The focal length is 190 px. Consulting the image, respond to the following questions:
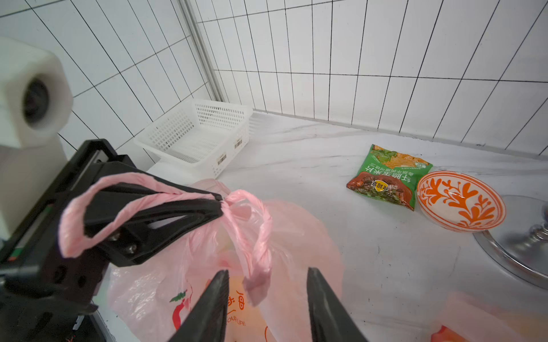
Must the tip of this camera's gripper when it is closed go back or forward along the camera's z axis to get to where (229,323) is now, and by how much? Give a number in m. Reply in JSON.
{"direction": "forward", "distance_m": 0.126}

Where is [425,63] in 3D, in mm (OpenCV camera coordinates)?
(367, -229, 439)

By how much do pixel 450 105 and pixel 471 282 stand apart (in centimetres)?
36.8

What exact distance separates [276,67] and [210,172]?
1.339 ft

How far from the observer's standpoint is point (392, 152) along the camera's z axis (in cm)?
47.8

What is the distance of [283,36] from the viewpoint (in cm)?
58.2

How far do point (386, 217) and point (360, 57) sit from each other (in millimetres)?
383

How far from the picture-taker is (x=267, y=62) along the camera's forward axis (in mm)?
666

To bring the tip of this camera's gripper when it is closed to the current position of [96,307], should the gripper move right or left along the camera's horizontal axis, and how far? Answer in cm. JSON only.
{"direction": "left", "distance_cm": 11.3}

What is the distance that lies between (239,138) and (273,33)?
0.32m

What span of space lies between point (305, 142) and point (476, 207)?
0.39 metres

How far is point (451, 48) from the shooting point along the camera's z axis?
40.1 centimetres

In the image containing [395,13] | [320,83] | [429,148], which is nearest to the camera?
[395,13]

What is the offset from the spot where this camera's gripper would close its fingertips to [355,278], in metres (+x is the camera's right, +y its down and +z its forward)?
(0.156, 0.125, 0.240)

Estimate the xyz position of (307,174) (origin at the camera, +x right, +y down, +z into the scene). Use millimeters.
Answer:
(110, 9, 513)

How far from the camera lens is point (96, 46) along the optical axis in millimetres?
529

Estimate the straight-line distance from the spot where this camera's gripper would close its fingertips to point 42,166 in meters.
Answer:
0.13

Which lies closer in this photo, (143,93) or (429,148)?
(429,148)

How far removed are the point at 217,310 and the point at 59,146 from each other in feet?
0.41

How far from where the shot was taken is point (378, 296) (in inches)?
12.29

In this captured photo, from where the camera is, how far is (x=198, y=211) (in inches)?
5.49

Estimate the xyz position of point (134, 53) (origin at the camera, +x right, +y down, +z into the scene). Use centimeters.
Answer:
(-41.6, -34.7, 60.8)

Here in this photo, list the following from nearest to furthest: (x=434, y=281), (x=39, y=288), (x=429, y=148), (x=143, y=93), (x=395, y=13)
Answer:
(x=39, y=288), (x=434, y=281), (x=395, y=13), (x=429, y=148), (x=143, y=93)

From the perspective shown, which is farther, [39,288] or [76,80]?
[76,80]

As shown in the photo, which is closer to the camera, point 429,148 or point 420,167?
point 420,167

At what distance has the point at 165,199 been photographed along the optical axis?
0.12 metres

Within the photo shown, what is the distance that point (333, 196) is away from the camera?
0.45 metres
